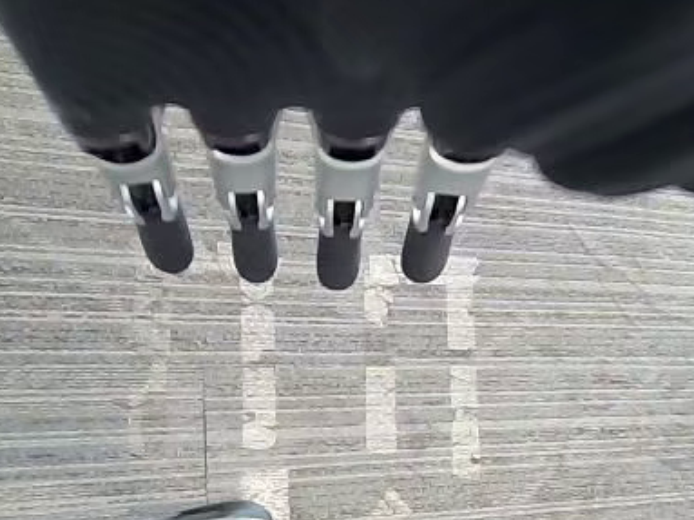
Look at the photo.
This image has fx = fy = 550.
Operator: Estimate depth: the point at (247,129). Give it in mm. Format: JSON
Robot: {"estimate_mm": 116}
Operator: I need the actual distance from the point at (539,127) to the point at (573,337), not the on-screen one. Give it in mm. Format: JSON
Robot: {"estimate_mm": 809}
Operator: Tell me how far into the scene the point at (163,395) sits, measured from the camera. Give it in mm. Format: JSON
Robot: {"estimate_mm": 620}
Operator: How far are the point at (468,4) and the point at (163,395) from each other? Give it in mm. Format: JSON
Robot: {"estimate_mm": 621}
